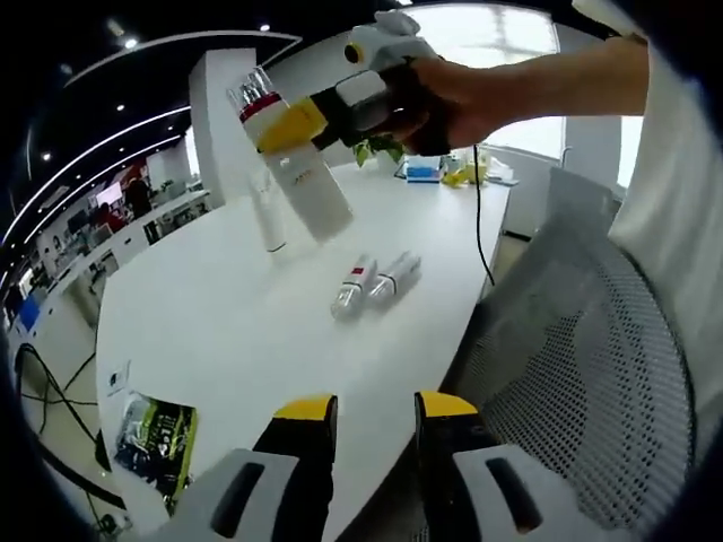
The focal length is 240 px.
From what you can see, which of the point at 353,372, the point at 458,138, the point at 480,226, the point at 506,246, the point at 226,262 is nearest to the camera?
the point at 458,138

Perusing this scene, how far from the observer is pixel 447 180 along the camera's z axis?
85.2cm

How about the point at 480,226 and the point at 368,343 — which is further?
the point at 480,226

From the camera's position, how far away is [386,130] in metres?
0.183

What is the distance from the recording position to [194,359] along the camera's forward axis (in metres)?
0.242

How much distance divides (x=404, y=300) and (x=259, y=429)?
0.236 meters

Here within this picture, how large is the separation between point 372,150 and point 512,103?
1.096 metres

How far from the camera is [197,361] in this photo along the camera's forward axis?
0.784ft

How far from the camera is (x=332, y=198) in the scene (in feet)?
0.533

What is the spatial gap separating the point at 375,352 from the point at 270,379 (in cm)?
11.9

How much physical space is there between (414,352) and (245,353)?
199mm

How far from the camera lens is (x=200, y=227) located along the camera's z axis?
729 mm

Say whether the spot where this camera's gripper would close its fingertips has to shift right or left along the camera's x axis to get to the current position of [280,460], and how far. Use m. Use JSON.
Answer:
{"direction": "left", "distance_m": 0.026}

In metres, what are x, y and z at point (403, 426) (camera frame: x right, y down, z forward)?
(0.027, 0.122, 0.182)

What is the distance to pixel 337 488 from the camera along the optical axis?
5.38 inches

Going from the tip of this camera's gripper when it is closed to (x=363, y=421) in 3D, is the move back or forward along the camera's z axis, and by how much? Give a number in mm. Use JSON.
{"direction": "forward", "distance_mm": 63}

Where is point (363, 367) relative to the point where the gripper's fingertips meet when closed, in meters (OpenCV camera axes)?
(-0.007, 0.033, 0.112)

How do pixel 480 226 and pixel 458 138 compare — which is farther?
pixel 480 226

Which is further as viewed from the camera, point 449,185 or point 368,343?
point 449,185

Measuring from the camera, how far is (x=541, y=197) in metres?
1.676

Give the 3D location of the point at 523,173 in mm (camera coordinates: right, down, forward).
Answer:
(1370, -1024, 1671)

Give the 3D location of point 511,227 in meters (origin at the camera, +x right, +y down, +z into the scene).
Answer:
(1.360, -0.575, 2.011)

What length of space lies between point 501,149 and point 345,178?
5.254 ft

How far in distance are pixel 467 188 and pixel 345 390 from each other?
2.897 ft

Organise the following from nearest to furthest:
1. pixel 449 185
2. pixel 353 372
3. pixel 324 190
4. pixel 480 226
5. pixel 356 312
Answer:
pixel 324 190 → pixel 353 372 → pixel 356 312 → pixel 480 226 → pixel 449 185

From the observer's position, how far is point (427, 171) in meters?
0.878

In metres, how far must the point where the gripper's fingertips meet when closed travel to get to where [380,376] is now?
0.110
